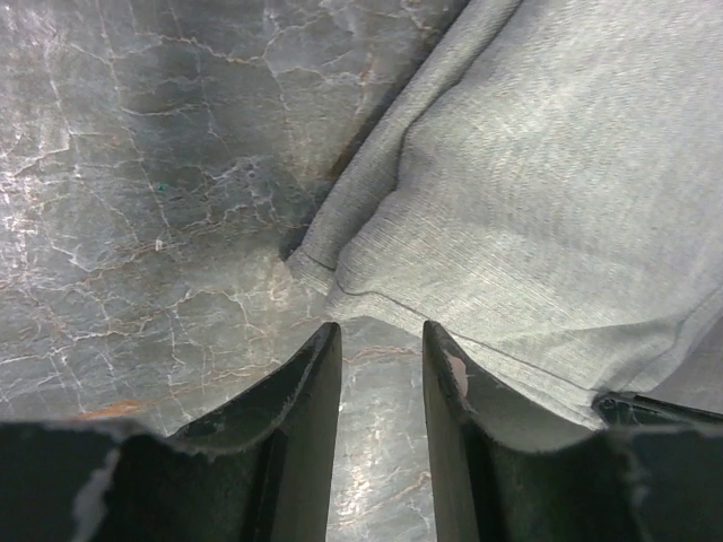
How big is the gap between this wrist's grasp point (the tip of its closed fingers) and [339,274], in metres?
0.04

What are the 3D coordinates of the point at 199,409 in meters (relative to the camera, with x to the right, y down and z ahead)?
(-0.062, 0.053, 0.191)

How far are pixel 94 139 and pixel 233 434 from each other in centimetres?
10.5

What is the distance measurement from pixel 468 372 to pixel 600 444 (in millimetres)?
71

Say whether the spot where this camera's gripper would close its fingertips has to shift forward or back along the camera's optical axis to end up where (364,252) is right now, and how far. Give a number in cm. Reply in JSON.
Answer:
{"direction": "forward", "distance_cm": 2.7}

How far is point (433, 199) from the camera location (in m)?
0.18

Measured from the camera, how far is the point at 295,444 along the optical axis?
72 mm

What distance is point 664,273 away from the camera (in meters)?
0.26

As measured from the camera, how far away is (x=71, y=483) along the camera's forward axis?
3.2cm

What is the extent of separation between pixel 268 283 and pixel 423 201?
0.06m

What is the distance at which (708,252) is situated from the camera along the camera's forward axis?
26.3cm

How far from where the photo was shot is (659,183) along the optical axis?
0.22 metres

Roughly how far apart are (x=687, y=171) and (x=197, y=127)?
8.76 inches

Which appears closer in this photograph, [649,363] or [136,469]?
[136,469]

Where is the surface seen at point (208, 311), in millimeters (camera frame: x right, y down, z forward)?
(-53, 14, 174)

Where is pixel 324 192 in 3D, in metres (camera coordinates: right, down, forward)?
(-0.012, -0.027, 0.170)

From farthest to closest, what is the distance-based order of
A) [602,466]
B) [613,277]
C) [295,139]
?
[613,277]
[295,139]
[602,466]

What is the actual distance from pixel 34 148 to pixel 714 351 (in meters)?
0.40

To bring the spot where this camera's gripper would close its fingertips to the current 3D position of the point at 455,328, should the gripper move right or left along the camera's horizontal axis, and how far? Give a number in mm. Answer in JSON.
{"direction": "right", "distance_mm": 35}

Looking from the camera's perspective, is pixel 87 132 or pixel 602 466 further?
pixel 87 132

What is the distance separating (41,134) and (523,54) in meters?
0.15

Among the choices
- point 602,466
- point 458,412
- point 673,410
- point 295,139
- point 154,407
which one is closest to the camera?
point 602,466

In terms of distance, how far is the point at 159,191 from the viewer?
0.15 meters

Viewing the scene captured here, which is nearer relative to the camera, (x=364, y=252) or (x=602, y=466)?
(x=602, y=466)

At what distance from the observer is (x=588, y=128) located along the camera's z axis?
0.19 m

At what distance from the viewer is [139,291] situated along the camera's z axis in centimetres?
16.2

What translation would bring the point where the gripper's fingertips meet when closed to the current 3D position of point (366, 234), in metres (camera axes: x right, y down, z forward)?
(-0.004, -0.032, 0.027)
